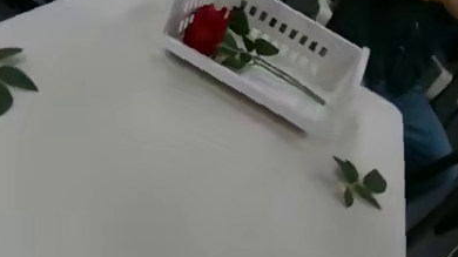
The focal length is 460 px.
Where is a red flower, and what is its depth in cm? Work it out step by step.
Position in the image: (206, 28)
Opposite edges: (196, 49), (217, 8)
Size in pixels = √((217 − 196)² + (49 − 8)²) = 46 px
True size ≈ 8.3 cm
Depth = focal length × true size ÷ size in pixels = 460 × 8.3 ÷ 46 = 83.0 cm
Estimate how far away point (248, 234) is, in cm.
59.8
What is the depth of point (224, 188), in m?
0.644
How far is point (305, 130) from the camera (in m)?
0.849
